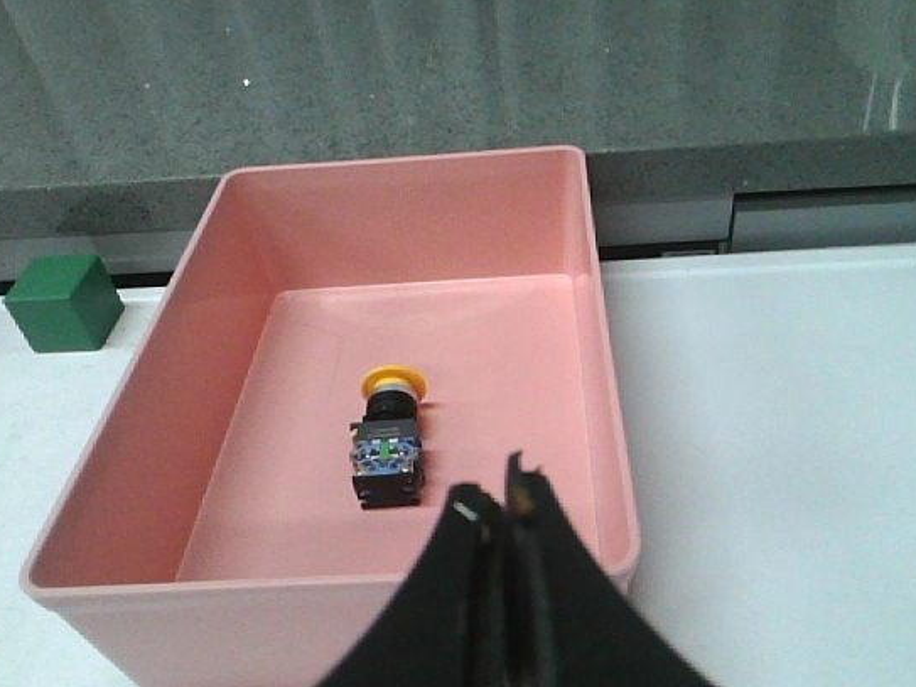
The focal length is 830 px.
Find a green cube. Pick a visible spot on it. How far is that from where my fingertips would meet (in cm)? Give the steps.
Where the fingertips would meet: pixel (506, 544), depth ≈ 11.7 cm
Green cube: pixel (64, 306), depth ≈ 55.8 cm
Forward = object depth - fingertip depth = 55.8 - 11.7 = 44.1 cm
Right of the fingertips ≈ -28.3 cm
Down from the fingertips ≈ -3.9 cm
Distance = √(forward² + right² + down²) = √(44.1² + (-28.3)² + (-3.9)²) = 52.5 cm
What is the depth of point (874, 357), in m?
0.517
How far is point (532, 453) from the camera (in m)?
0.476
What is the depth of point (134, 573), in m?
0.393
